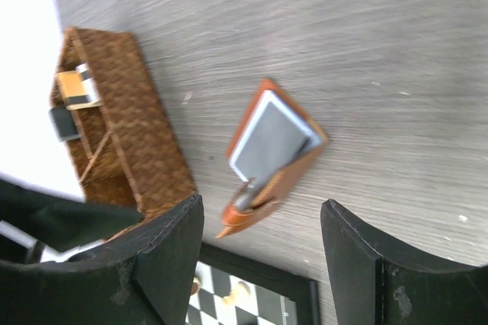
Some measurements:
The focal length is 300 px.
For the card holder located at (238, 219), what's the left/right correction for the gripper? left: 0.019 meters
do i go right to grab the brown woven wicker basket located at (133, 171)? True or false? false
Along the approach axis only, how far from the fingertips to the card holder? 0.034 meters
